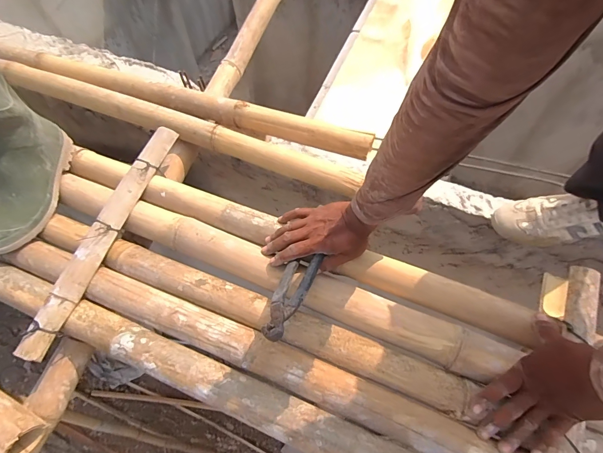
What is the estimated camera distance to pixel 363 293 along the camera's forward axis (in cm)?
52.7

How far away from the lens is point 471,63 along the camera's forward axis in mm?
263

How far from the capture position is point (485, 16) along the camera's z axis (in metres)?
0.238

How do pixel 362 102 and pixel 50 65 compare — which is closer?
pixel 50 65

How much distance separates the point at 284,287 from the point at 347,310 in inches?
4.09

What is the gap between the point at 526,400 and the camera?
0.425 m

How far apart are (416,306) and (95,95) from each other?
80.4cm

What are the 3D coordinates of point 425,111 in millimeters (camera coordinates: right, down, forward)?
(114, -105, 312)

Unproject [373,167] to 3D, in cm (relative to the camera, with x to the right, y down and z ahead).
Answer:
(9.3, -7.5, 43.4)

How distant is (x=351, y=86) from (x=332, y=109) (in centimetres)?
22.5

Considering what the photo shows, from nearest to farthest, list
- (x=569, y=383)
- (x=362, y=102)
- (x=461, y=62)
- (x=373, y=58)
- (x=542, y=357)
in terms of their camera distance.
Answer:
(x=461, y=62)
(x=569, y=383)
(x=542, y=357)
(x=362, y=102)
(x=373, y=58)

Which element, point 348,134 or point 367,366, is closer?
point 367,366

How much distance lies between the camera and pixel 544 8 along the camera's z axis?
0.695 feet

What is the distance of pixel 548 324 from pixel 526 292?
405mm

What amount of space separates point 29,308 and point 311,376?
46.3 cm

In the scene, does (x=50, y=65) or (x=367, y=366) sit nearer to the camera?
(x=367, y=366)

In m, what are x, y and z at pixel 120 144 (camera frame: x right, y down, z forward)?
(-0.549, -0.247, 1.008)

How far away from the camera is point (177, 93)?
2.429ft

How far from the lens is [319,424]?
44.4 cm

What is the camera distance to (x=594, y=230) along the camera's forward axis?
2.099 ft

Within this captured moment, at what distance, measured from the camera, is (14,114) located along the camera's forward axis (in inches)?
20.92

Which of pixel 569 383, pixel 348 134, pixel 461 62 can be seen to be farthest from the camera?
pixel 348 134

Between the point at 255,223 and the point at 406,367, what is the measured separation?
1.071 feet
